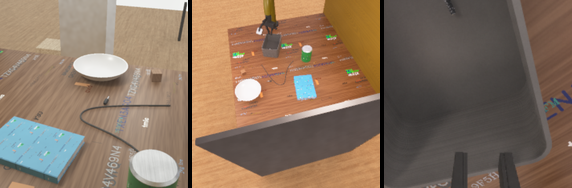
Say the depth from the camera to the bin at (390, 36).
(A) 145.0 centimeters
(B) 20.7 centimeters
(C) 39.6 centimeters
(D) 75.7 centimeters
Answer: B
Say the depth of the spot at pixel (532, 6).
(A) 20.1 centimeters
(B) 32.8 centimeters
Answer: A
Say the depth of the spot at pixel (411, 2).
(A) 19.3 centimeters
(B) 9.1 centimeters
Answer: A
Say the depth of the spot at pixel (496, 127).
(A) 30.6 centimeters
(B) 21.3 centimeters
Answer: B
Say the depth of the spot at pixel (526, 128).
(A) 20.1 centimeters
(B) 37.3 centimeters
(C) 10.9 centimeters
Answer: A
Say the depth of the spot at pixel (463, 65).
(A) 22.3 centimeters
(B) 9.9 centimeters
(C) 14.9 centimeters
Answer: A
